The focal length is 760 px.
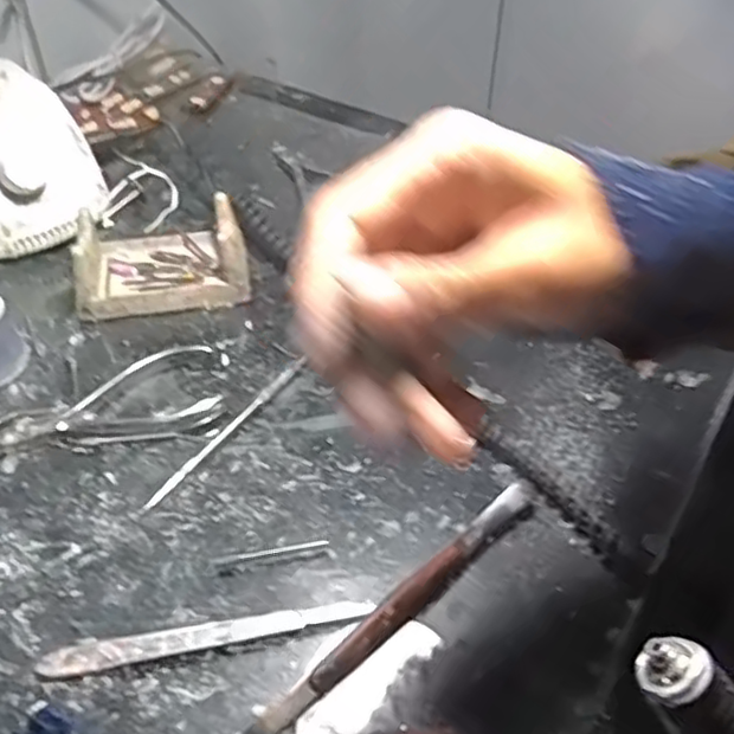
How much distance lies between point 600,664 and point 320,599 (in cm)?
11.7

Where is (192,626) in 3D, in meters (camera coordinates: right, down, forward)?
(-0.071, 0.105, 0.307)

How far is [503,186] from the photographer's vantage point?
195mm

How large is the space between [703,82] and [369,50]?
0.353 metres

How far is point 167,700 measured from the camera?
0.944 feet

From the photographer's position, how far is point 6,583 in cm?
32.1

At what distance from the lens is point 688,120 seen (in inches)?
33.16

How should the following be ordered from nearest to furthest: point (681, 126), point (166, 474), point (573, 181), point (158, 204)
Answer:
point (573, 181), point (166, 474), point (158, 204), point (681, 126)

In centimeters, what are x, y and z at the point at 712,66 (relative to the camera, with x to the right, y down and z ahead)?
(34.6, -30.1, 76.0)

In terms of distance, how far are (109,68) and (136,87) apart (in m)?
0.033

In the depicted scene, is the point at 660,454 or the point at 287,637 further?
the point at 660,454

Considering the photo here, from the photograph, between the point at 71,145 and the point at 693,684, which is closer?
the point at 693,684

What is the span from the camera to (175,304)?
445mm

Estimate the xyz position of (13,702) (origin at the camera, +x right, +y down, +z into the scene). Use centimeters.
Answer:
(-13.4, 12.7, 28.7)

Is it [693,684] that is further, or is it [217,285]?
[217,285]

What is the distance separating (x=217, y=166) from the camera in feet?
1.864

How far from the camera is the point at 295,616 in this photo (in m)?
0.310

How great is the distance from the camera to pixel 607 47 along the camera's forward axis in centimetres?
79.3

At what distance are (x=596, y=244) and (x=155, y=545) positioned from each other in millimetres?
238

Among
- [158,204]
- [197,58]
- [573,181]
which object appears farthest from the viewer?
[197,58]

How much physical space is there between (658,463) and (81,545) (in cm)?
27.3

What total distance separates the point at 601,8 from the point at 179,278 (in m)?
0.548

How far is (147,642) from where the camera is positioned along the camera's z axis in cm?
30.1
